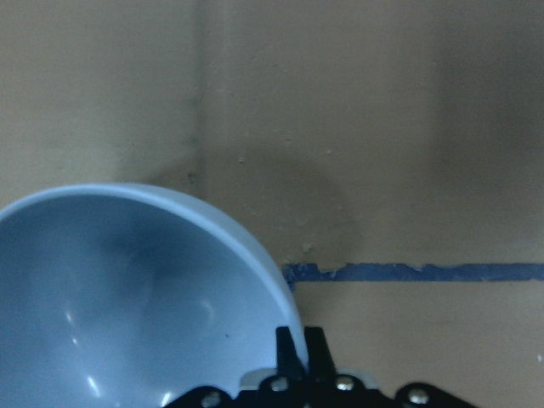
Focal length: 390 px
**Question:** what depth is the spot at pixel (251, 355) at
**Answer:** Maybe 18.7 centimeters.

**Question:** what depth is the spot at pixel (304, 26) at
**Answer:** Maybe 19.9 centimeters.

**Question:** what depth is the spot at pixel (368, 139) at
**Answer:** Maybe 20.7 centimeters.

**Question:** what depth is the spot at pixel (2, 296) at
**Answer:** Maybe 15.8 centimeters.

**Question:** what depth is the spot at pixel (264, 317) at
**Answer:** Maybe 18.2 centimeters.

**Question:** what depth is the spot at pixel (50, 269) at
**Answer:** Maybe 16.9 centimeters.

